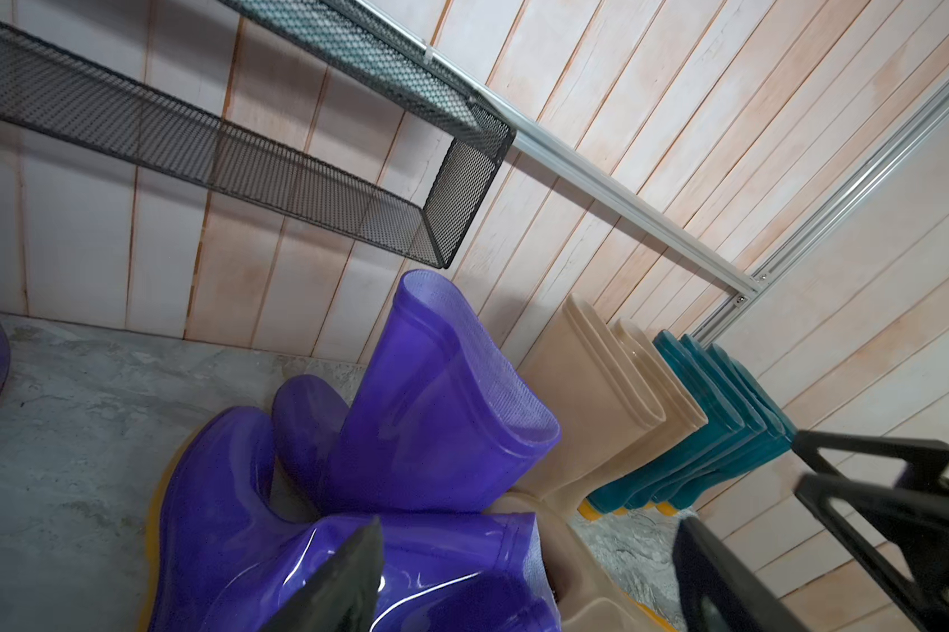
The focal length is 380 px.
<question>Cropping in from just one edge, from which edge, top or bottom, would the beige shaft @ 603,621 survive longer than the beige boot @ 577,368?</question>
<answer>top</answer>
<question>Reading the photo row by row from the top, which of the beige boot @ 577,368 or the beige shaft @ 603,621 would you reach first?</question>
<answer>the beige boot</answer>
